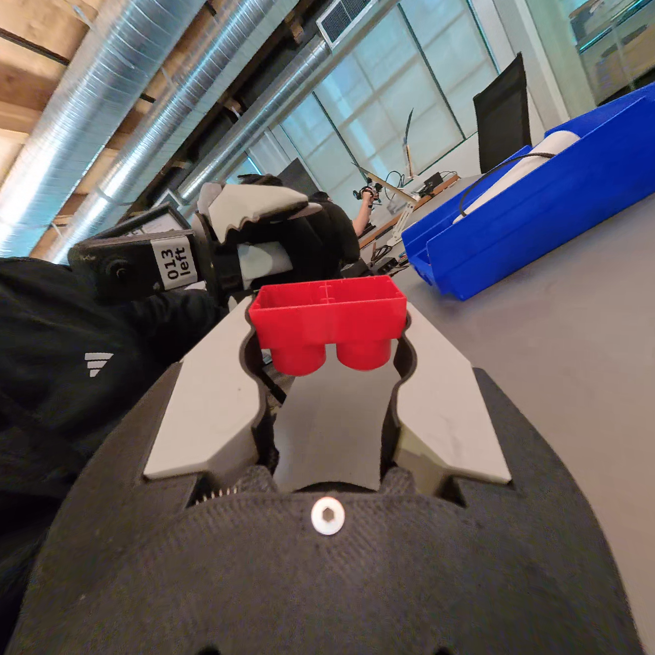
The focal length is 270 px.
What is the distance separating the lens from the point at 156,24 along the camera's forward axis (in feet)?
6.68

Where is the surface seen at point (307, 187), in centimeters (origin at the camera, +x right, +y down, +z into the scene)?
(-26.2, -181.3, 354.8)

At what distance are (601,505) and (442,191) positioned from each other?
5.956 ft

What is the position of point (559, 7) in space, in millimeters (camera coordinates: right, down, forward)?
(2794, -3858, 3312)

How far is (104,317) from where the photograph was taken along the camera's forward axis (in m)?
0.35

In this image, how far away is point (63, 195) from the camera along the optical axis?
9.411 feet

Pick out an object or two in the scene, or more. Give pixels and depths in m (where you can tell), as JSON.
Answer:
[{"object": "table", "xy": [567, 354], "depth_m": 0.214}, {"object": "white roll", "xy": [524, 166]}]

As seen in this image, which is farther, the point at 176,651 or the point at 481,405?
the point at 481,405

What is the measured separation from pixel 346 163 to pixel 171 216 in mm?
4675

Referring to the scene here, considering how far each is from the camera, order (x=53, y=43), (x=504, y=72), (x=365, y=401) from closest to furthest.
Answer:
(x=365, y=401) < (x=504, y=72) < (x=53, y=43)

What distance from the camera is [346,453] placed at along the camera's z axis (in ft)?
0.91

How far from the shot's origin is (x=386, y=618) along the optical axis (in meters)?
0.04

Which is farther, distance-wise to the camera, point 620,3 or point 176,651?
point 620,3

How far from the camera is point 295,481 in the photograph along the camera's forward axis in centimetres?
29.2

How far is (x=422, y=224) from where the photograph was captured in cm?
52.9

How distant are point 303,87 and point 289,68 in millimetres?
333

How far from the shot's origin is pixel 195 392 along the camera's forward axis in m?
0.08

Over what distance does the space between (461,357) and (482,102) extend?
1893mm
